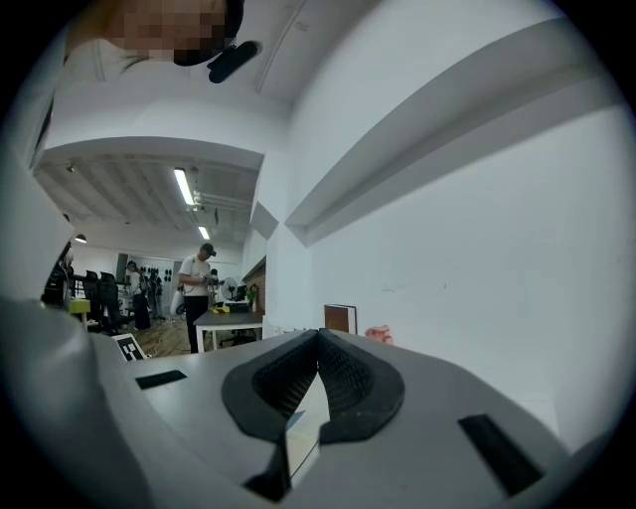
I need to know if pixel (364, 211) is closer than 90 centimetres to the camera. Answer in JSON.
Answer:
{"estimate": true}
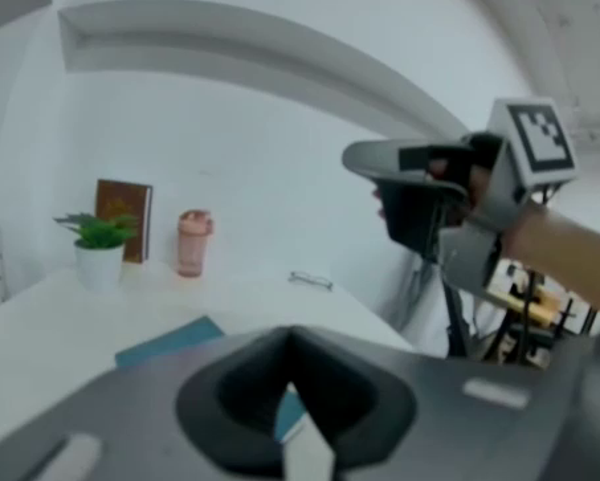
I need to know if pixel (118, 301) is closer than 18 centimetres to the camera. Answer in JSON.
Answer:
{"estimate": false}
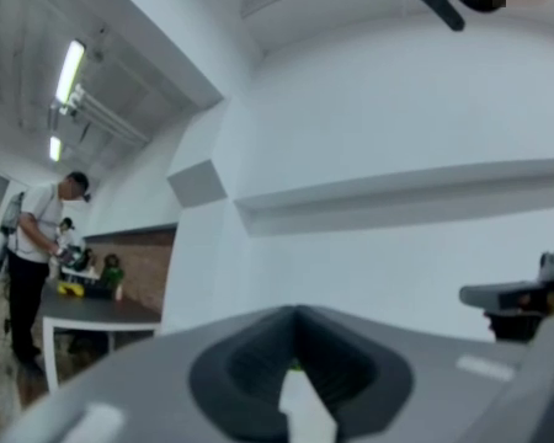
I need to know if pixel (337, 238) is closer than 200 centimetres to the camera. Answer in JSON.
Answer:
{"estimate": true}
